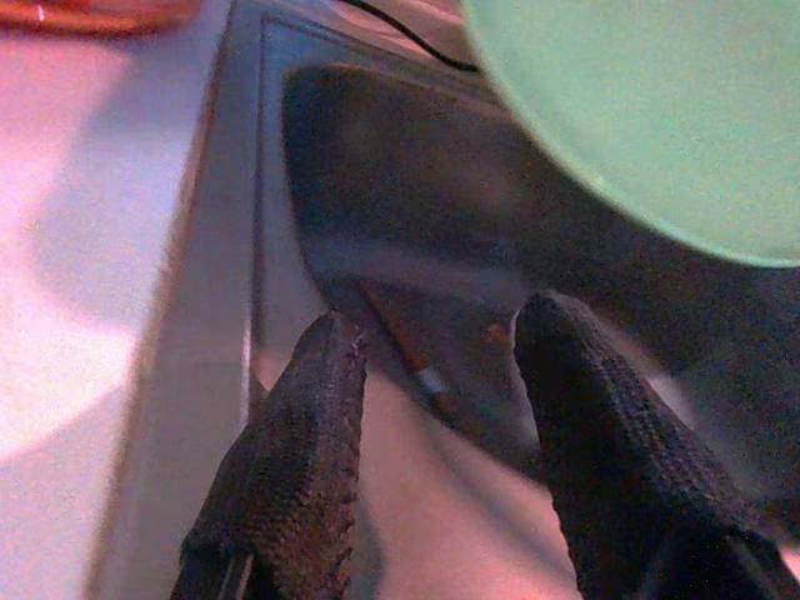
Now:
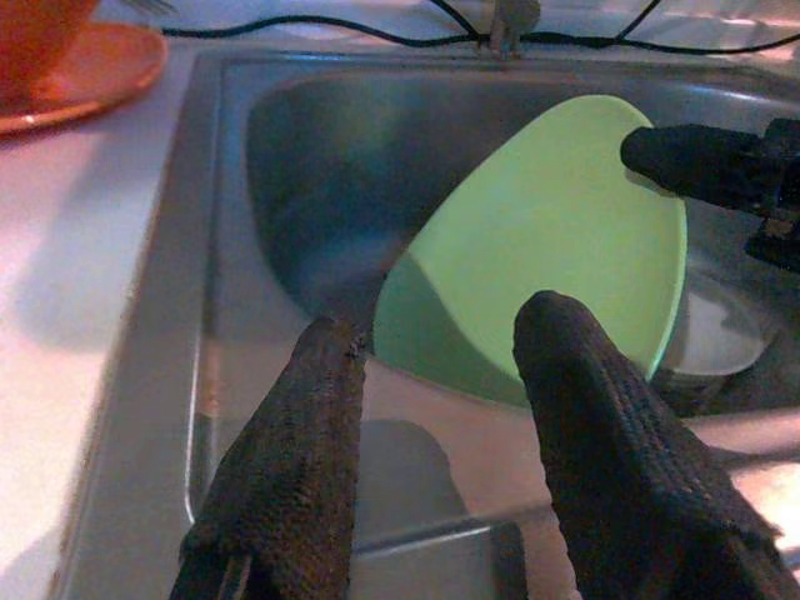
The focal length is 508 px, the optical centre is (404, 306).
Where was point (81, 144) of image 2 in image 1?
[105, 63]
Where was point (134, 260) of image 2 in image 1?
[169, 223]
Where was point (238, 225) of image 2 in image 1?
[282, 211]
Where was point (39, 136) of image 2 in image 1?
[54, 38]
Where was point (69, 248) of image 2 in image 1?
[92, 187]
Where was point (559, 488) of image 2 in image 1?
on the gripper
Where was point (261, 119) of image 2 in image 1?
[294, 92]
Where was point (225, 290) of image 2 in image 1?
[275, 287]
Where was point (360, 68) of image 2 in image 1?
[395, 68]
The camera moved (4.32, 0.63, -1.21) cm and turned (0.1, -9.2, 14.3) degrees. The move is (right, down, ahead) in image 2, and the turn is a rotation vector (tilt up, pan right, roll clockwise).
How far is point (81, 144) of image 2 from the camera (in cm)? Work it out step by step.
In image 1: (105, 63)
Lens distortion: small
Corrected for the turn = (105, 63) rotated by (-0.1, 9.2, -14.3) degrees = (161, 149)
Disparity in x = 161 - 81 = 80 px
Pixels from centre = 161 - 404 = -243 px
Depth = (focal length * move right - pixels from centre * move ahead) / disparity = (508 * 4.32 - (-243) * (-1.21)) / 80 = (2194.56 - 294.03) / 80 = 1900.53 / 80 = 23.8 cm
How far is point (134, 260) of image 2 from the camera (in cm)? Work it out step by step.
In image 1: (169, 223)
Lens distortion: small
Corrected for the turn = (169, 223) rotated by (-0.1, 9.2, -14.3) degrees = (249, 276)
Disparity in x = 249 - 134 = 115 px
Pixels from centre = 249 - 404 = -155 px
Depth = (focal length * move right - pixels from centre * move ahead) / disparity = (508 * 4.32 - (-155) * (-1.21)) / 115 = (2194.56 - 187.55) / 115 = 2007.01 / 115 = 17.5 cm
